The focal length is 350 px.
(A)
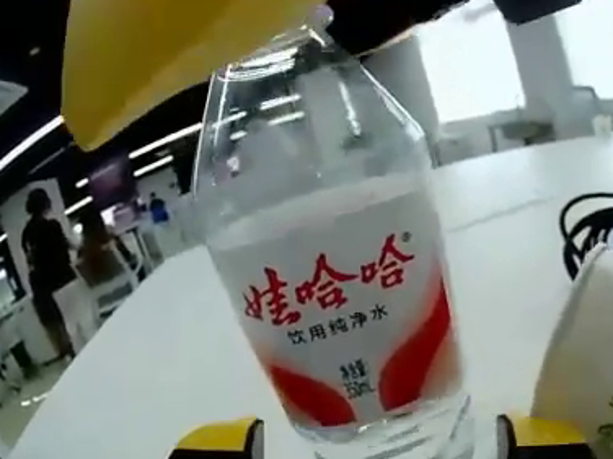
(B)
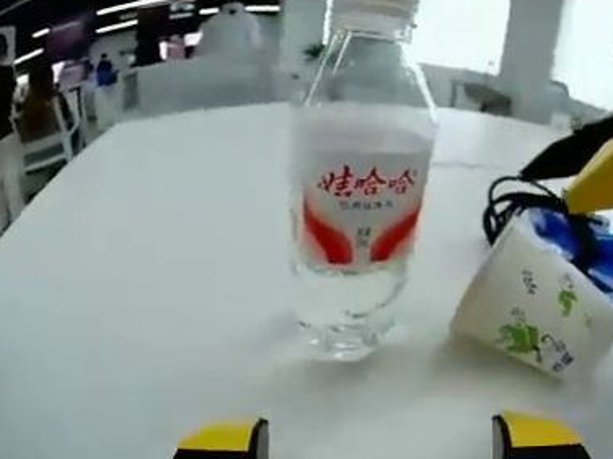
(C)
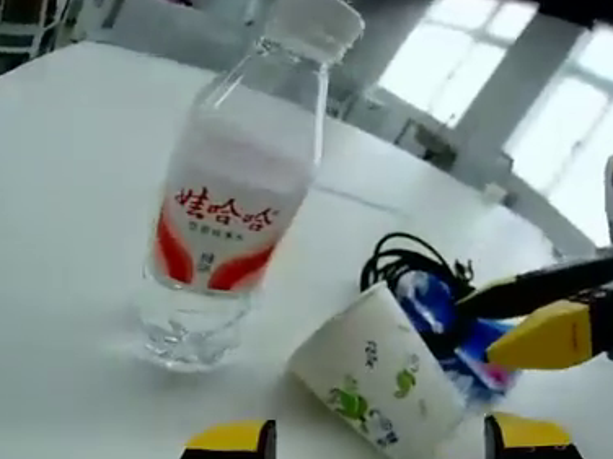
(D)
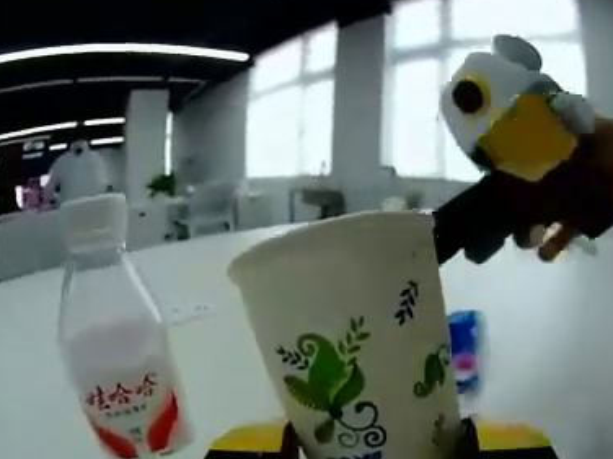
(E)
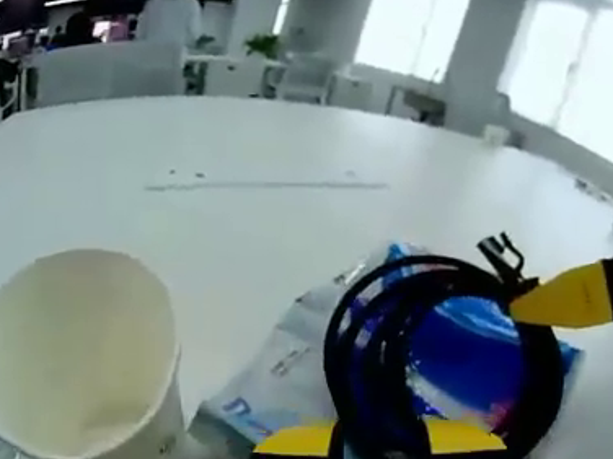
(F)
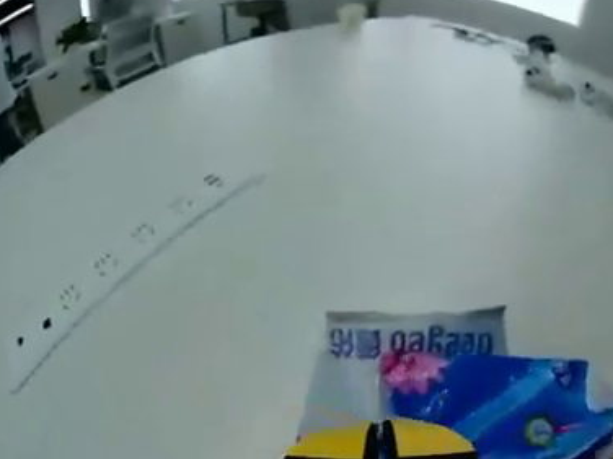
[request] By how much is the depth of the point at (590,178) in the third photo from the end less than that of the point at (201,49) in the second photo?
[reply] 215 centimetres
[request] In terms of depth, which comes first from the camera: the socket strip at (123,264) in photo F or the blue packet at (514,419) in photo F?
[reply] the blue packet
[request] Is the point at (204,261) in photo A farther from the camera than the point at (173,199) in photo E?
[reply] yep
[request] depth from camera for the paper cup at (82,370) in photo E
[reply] 11 centimetres
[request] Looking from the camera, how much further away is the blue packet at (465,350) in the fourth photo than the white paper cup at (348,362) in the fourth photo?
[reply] 20 centimetres
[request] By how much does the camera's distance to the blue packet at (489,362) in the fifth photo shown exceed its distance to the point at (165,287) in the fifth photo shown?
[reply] 6 centimetres
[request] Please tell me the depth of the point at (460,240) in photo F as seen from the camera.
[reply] 24 centimetres
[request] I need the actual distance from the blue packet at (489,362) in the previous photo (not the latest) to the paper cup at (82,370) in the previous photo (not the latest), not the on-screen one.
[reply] 19 centimetres
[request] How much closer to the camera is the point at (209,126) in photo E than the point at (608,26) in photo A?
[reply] 83 centimetres
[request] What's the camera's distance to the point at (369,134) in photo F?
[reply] 38 centimetres
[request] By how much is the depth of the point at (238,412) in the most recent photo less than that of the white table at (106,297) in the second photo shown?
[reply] 5 centimetres
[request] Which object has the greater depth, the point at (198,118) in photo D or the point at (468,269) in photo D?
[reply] the point at (198,118) in photo D
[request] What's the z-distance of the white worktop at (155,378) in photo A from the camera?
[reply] 26 centimetres
